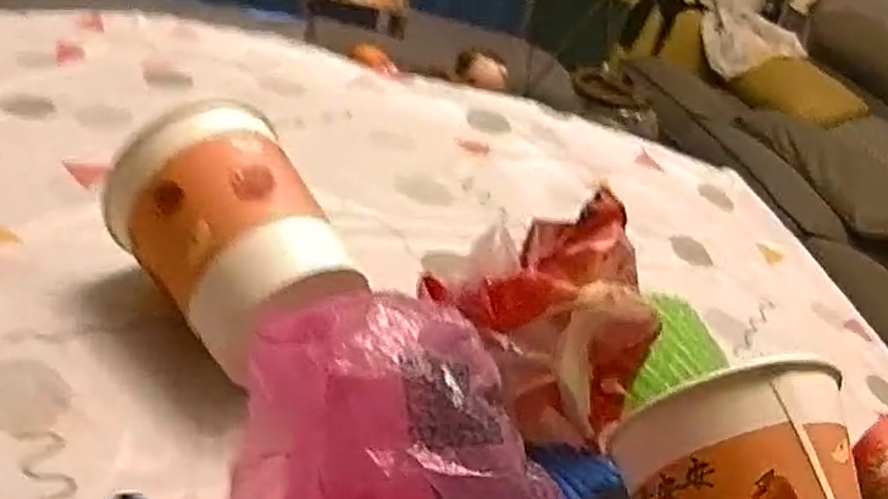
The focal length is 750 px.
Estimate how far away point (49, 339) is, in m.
0.234
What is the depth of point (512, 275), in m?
0.210
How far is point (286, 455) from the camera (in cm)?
14.5
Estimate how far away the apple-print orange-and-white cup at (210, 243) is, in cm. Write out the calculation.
True span ≈ 5.7 cm
Edges: (160, 283), (299, 174)
Apparent span = √((299 − 160)² + (283 − 174)²) = 177 px
Depth = focal length × true span ÷ apparent span = 750 × 5.7 ÷ 177 = 24.2 cm
